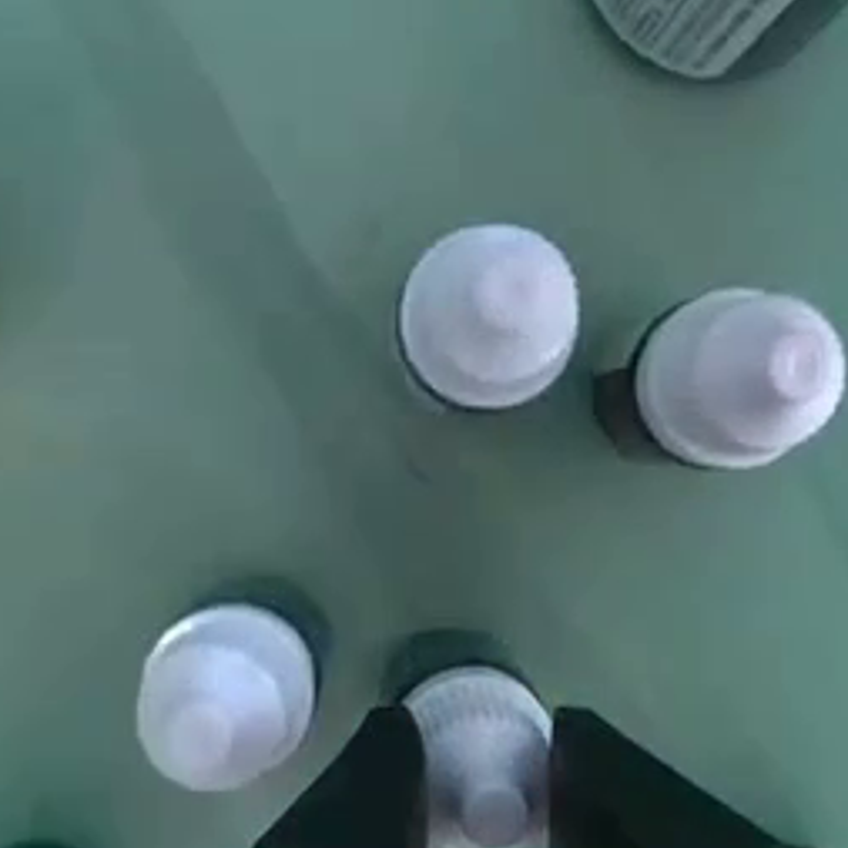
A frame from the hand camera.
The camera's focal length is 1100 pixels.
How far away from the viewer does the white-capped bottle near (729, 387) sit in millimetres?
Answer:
101
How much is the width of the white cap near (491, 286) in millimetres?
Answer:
17
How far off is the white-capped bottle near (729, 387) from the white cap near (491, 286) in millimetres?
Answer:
24
